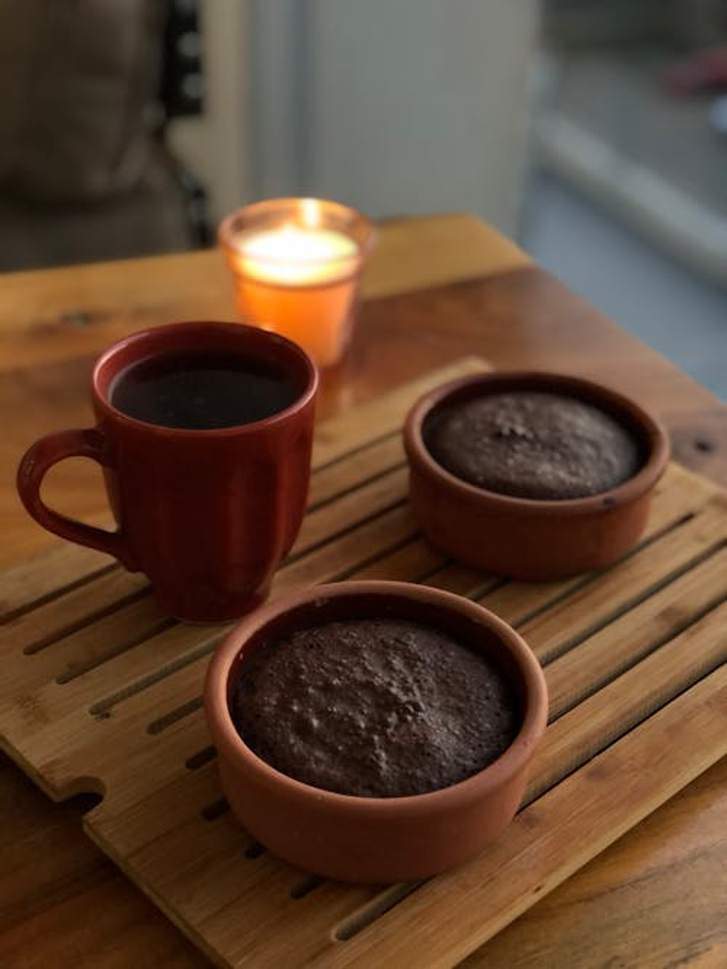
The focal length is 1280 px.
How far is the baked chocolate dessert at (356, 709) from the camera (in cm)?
55.9
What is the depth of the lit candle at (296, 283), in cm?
97.1
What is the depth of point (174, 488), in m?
0.65
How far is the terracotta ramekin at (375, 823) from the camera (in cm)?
52.7
